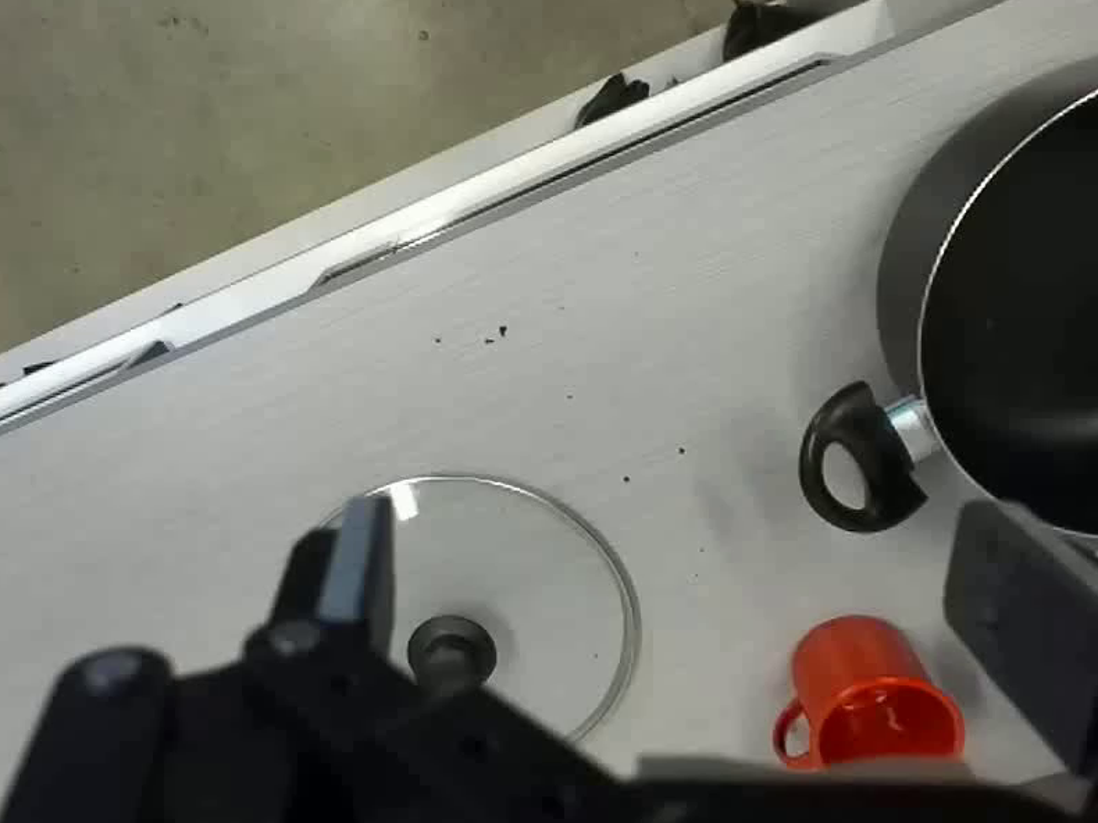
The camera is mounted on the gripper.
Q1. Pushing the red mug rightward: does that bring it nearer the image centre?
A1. No

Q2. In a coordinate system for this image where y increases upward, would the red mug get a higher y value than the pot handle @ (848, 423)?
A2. No

